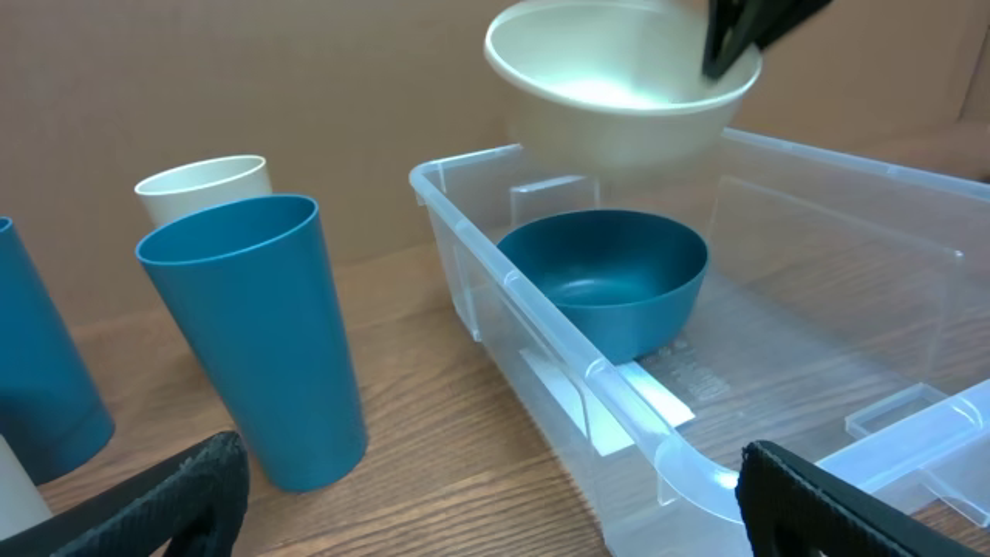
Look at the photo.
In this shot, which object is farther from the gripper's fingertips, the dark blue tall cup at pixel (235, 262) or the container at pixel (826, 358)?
the container
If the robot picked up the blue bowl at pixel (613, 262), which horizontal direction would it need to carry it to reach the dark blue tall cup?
left
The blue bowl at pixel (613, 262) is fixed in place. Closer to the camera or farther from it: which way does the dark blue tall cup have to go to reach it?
farther
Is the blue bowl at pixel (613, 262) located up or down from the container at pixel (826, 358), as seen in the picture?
up
